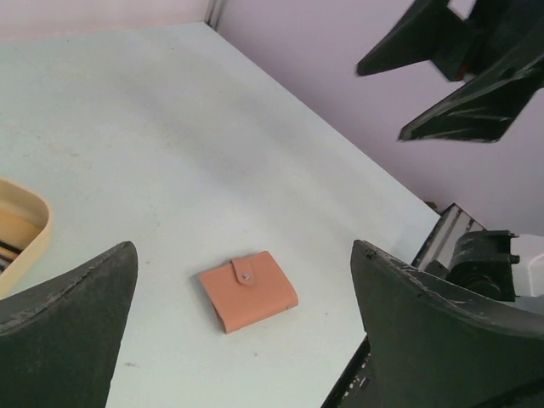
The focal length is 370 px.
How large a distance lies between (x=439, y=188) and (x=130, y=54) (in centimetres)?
67.9

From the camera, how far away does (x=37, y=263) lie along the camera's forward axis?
36.5 centimetres

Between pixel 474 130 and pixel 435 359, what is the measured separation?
0.27 metres

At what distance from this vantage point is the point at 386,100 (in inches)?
30.66

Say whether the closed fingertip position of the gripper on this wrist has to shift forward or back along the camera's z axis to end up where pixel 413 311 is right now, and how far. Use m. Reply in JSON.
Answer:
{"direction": "back", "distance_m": 0.054}

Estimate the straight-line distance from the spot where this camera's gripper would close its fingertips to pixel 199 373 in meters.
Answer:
0.27

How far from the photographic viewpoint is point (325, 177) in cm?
66.8

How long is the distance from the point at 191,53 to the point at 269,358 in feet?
2.05

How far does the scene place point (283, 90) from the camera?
0.81 metres

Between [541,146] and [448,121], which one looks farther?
[541,146]

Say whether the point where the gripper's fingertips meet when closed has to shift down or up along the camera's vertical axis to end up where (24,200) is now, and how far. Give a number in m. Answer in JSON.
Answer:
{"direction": "up", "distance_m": 0.022}

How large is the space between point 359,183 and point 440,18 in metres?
0.39

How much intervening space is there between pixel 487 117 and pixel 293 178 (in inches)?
14.17

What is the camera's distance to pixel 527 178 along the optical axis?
27.64 inches

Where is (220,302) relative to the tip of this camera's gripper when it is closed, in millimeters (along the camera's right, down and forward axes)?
(-46, 92, 257)

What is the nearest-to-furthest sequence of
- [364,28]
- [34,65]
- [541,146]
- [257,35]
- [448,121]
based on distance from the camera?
[448,121] → [34,65] → [541,146] → [364,28] → [257,35]

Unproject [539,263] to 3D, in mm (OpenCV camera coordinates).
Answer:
(302, 67, 432)

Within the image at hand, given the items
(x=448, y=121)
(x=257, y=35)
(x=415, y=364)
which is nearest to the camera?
(x=415, y=364)

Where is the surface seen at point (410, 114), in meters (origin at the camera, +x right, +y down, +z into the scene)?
(0.282, -0.183, 0.764)

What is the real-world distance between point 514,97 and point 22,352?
332mm

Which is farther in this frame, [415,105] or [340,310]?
[415,105]

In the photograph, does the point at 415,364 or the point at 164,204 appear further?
the point at 164,204

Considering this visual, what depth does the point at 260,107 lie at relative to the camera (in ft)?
2.40

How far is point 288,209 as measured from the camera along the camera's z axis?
0.57 metres

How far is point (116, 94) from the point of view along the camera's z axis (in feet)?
1.91

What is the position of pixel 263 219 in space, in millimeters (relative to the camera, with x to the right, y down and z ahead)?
(-13, 23, 539)

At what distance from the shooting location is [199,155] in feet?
1.87
